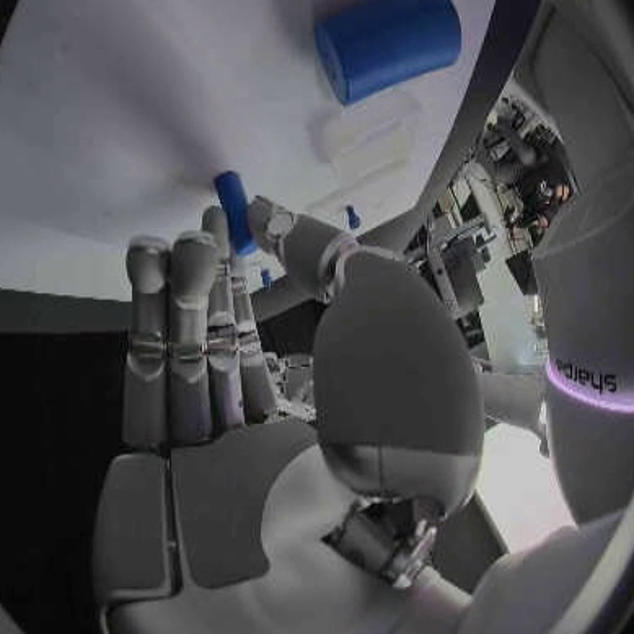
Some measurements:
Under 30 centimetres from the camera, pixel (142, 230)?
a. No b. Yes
b
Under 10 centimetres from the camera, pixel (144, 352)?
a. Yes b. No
a
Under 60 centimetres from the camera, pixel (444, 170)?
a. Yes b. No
a
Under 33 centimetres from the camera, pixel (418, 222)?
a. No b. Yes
a
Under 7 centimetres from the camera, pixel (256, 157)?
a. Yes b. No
b
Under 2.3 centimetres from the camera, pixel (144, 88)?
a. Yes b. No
b
